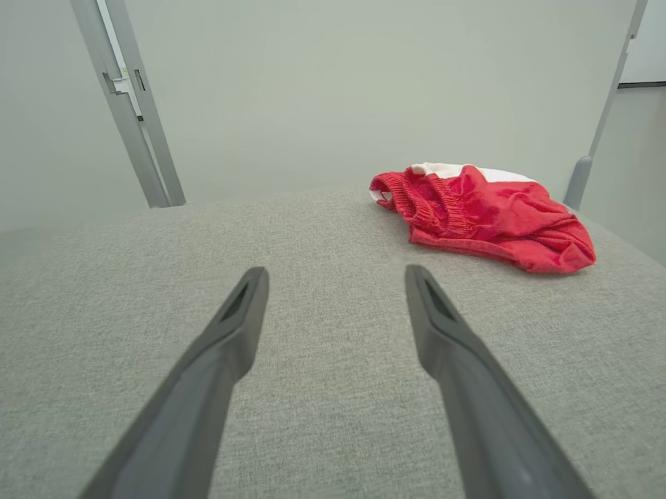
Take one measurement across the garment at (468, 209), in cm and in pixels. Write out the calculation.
Real size ≈ 20.1 cm
Opposite edges: (370, 185), (590, 239)
Apparent size = √((590 - 370)² + (239 - 185)²) = 227 px
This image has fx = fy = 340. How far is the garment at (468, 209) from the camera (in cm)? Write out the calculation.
Depth = focal length × real size / apparent size = 340 × 20.1 / 227 = 30.1 cm
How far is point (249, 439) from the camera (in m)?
0.173
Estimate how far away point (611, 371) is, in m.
0.195
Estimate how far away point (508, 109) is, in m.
0.734
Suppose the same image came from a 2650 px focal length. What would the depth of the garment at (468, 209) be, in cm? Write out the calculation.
Depth = focal length × real size / apparent size = 2650 × 20.1 / 227 = 234.6 cm
